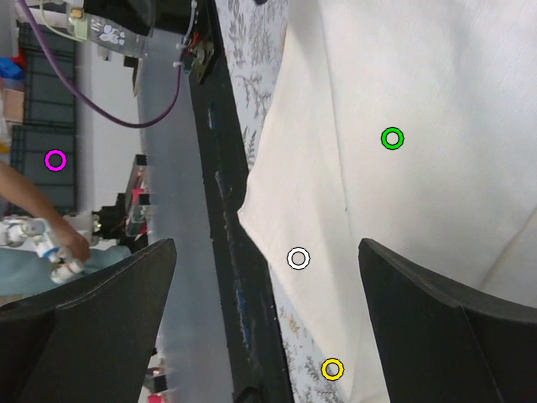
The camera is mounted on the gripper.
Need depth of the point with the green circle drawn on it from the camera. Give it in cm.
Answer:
Roughly 17.7 cm from the viewpoint.
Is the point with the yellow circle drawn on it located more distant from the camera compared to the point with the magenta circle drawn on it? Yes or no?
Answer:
No
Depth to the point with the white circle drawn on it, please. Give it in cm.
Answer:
25.4 cm.
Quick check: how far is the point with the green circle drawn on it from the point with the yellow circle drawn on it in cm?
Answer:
approx 16.1 cm
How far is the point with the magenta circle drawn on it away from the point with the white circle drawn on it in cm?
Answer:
Close to 232.4 cm.
